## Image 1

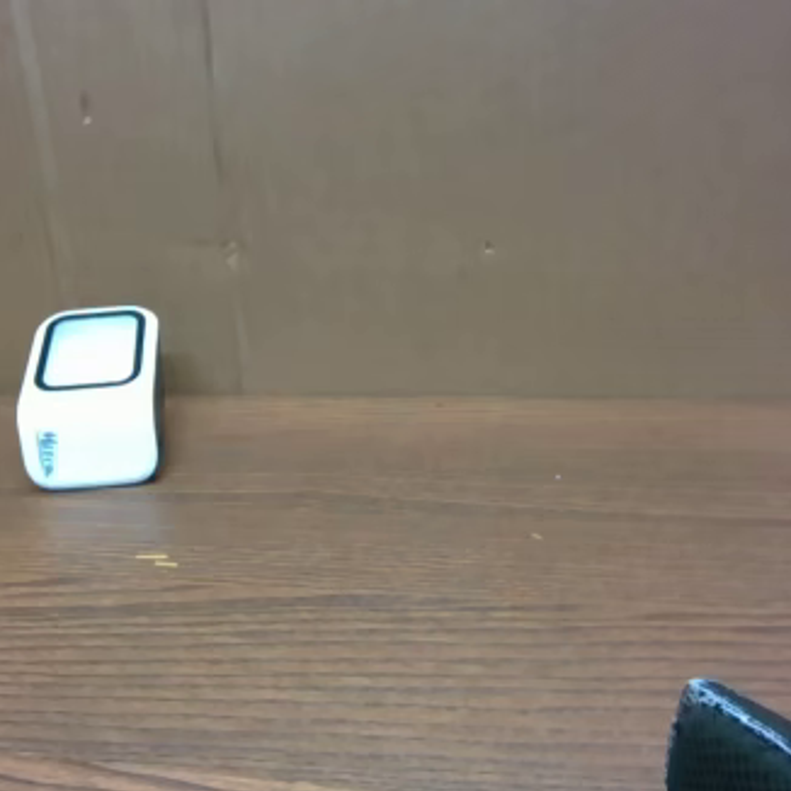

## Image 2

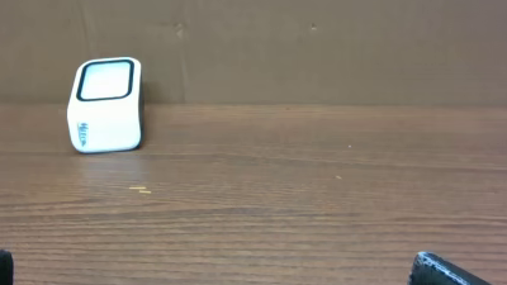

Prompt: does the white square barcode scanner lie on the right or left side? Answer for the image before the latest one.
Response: left

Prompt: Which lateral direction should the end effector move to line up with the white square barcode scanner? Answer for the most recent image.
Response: left

